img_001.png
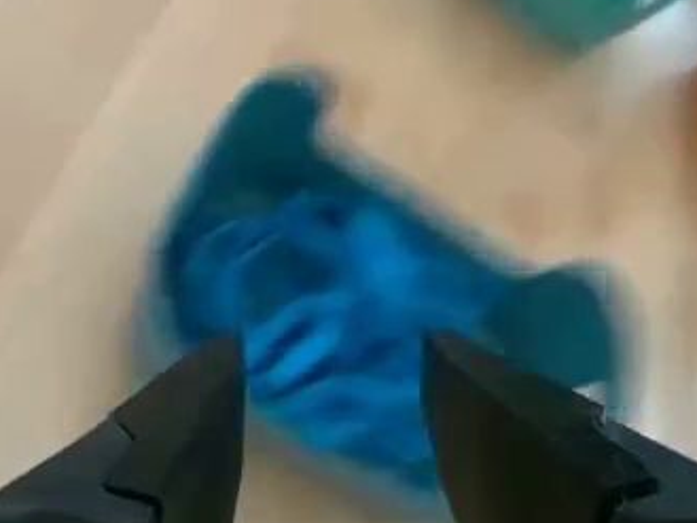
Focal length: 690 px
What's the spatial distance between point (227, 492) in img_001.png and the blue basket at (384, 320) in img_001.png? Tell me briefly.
roughly 13.7 centimeters

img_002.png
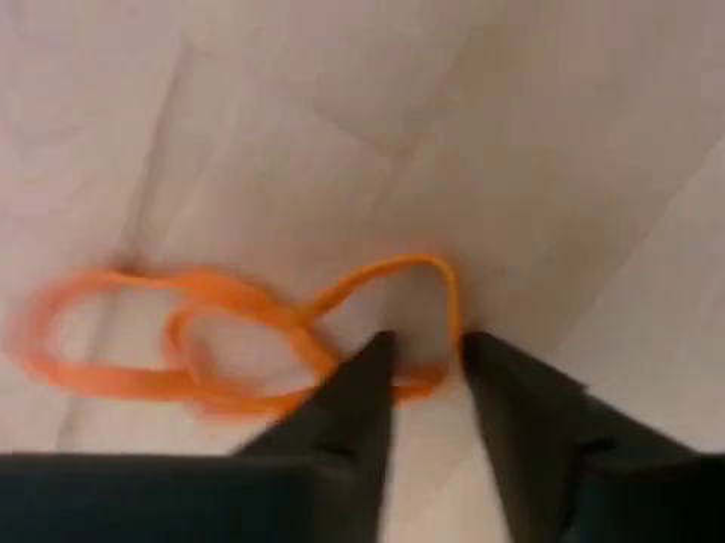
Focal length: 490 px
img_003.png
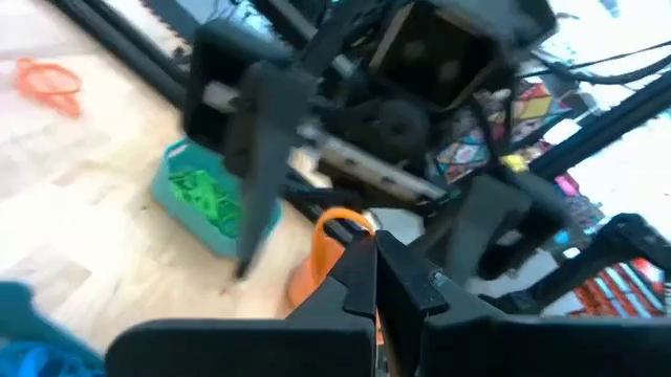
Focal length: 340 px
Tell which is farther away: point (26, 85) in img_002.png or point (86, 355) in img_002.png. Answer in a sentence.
Point (86, 355) in img_002.png is the farther one.

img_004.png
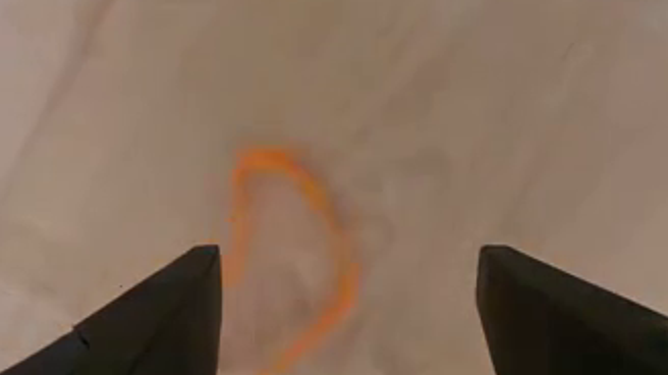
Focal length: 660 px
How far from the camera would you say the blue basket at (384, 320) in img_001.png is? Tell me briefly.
Roughly 22.1 centimeters.

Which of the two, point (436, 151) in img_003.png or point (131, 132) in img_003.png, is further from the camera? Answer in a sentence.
Point (131, 132) in img_003.png is the farther one.

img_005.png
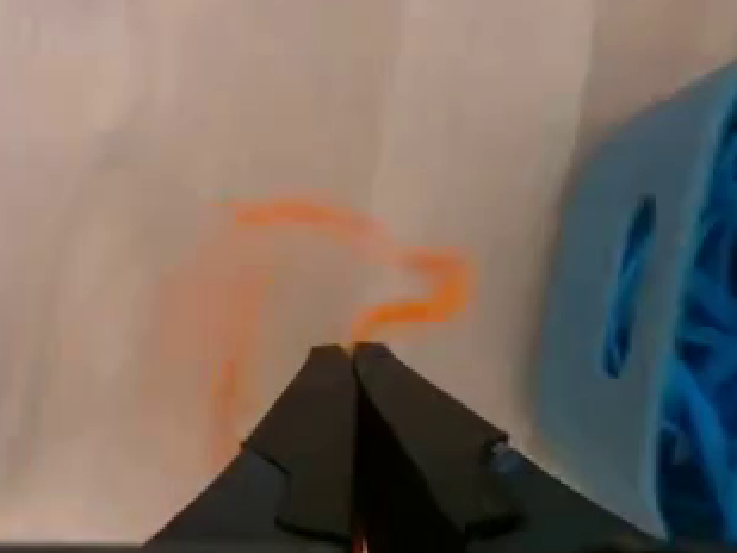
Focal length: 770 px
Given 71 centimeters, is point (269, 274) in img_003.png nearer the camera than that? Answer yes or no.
yes

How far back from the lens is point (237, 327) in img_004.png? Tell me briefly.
Looks like 17.7 centimeters.

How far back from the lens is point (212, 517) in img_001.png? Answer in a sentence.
It's about 7.8 centimeters away.

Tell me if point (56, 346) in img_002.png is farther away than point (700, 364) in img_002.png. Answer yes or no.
yes

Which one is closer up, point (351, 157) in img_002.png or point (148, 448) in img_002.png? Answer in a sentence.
The closer one is point (351, 157) in img_002.png.

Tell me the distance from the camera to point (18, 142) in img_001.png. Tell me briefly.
Close to 21.4 centimeters.

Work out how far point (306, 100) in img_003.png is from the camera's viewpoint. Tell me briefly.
13.4 centimeters or so.

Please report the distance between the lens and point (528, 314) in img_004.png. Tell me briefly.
About 9.1 centimeters from the camera.

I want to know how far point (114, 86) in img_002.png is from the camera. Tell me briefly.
Somewhere near 9.7 centimeters.

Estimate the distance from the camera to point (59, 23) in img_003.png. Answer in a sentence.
I'd say 45.6 centimeters.

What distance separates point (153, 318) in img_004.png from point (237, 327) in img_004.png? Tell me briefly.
Estimated: 10.3 centimeters.

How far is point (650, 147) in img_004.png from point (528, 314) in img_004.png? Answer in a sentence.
It comes to 9.9 centimeters.

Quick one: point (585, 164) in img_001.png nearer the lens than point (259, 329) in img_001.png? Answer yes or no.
no

